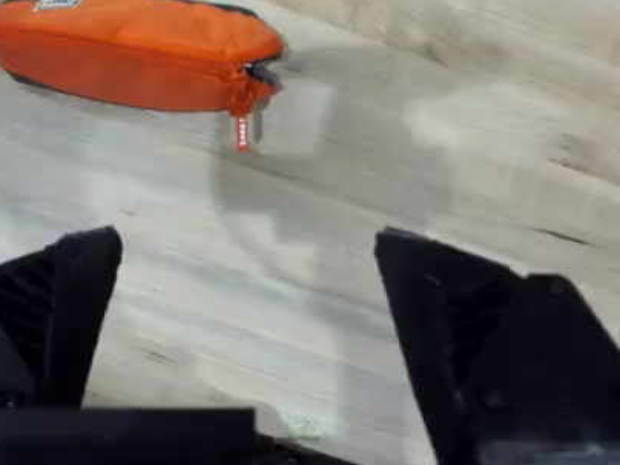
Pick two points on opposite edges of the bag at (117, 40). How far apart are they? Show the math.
Physical size ~ 21.7 cm
Edges: (0, 3), (278, 91)
Size in pixels = sqrt((278 - 0)**2 + (91 - 3)**2) = 292 px
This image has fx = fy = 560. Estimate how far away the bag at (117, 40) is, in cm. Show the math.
Distance from the camera = focal length * physical size / size in pixels = 560 * 21.7 / 292 = 41.6 cm
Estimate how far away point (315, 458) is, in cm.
54.2
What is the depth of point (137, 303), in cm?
52.4
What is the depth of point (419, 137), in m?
0.483
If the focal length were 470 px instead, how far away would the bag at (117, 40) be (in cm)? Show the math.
Distance from the camera = focal length * physical size / size in pixels = 470 * 21.7 / 292 = 34.9 cm
